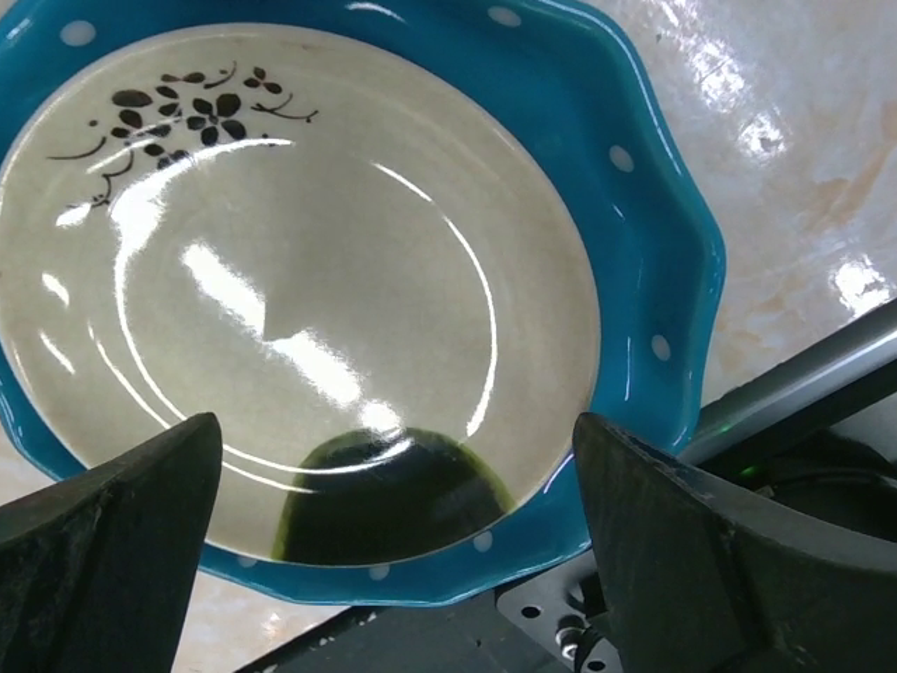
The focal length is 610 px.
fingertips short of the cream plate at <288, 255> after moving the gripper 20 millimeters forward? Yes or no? yes
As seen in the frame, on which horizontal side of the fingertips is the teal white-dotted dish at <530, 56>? right
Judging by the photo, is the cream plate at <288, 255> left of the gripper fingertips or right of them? left
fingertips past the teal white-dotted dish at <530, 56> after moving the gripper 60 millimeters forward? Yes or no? yes
